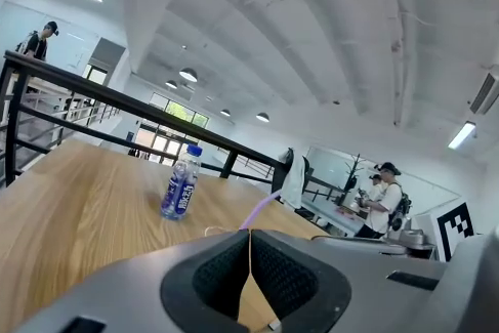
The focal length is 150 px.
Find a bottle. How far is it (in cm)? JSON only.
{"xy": [179, 182], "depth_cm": 37.2}
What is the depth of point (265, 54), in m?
4.011
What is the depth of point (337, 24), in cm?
210.7
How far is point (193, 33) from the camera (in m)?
3.779
